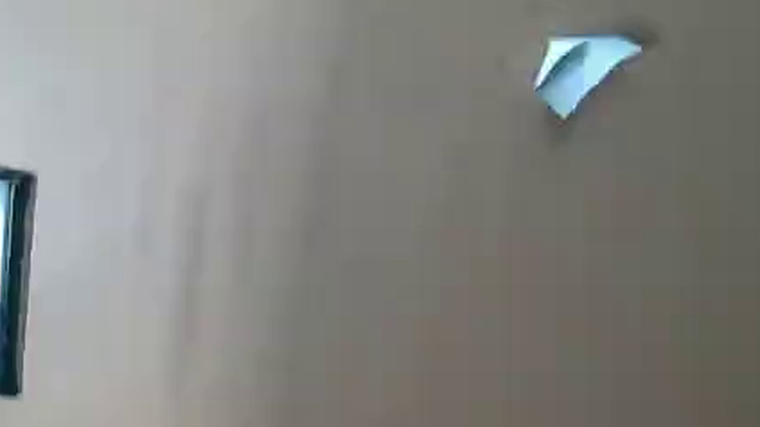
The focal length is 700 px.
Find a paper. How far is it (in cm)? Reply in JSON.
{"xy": [577, 61], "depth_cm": 50.9}
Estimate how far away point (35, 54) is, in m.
0.54
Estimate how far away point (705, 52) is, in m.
0.50
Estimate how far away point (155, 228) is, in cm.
57.9
